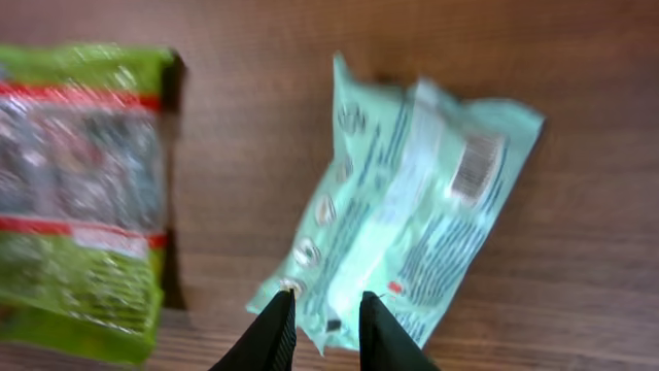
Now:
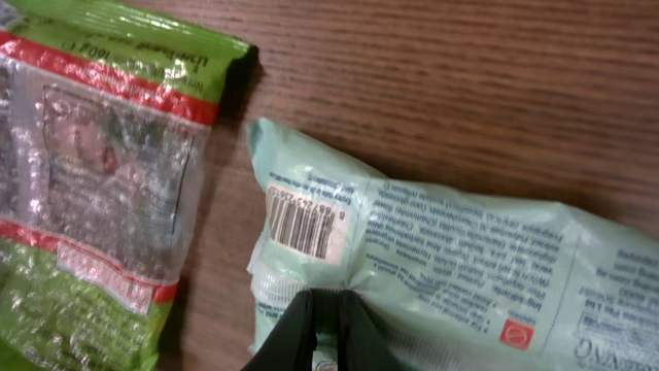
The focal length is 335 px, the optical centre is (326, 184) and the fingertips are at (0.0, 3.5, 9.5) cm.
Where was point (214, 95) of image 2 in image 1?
[156, 89]
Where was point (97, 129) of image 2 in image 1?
[82, 134]
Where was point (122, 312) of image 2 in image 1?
[129, 264]
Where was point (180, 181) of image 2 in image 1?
[148, 155]
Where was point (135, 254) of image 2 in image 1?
[129, 216]
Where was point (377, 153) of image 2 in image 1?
[281, 100]
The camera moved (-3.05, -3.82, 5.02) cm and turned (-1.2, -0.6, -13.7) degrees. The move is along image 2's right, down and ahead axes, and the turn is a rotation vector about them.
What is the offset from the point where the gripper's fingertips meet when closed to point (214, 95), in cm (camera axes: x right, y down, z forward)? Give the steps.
In image 1: (156, 89)
Lens distortion: small
Corrected for the turn = (156, 89) rotated by (1.2, 0.6, 13.7) degrees = (187, 45)
Parallax in y = 45 - 95 = -50 px
Pixels from centre = 45 - 184 = -139 px
Depth = (focal length * move down - pixels from centre * move ahead) / parallax = (335 * (-3.82) - (-139) * 5.02) / (-50) = (-1279.7 - (-697.78)) / (-50) = -581.92 / (-50) = 11.6 cm
Right of the camera = (x - centre x) * depth / focal length = (214 - 326) * 11.6 / 335 = -3.9 cm
Down from the camera = (y - centre y) * depth / focal length = (95 - 184) * 11.6 / 335 = -3.1 cm
From the fingertips = (right, down, depth) - fingertips = (-3.9, -3.1, 11.6) - (0.0, 3.5, 9.5) = (-3.9, -6.6, 2.1) cm
If I closed now, would that point be between the fingertips? no
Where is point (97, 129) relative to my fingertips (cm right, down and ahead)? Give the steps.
In image 1: (82, 134)
Lens distortion: small
Corrected for the turn = (82, 134) rotated by (1.2, 0.6, 13.7) degrees = (106, 71)
Parallax in y = 71 - 129 = -58 px
Pixels from centre = 71 - 184 = -113 px
Depth = (focal length * move down - pixels from centre * move ahead) / parallax = (335 * (-3.82) - (-113) * 5.02) / (-58) = (-1279.7 - (-567.26)) / (-58) = -712.44 / (-58) = 12.3 cm
Right of the camera = (x - centre x) * depth / focal length = (97 - 326) * 12.3 / 335 = -8.4 cm
Down from the camera = (y - centre y) * depth / focal length = (129 - 184) * 12.3 / 335 = -2.0 cm
From the fingertips = (right, down, depth) - fingertips = (-8.4, -2.0, 12.3) - (0.0, 3.5, 9.5) = (-8.4, -5.5, 2.8) cm
If I closed now, would that point be between the fingertips? no
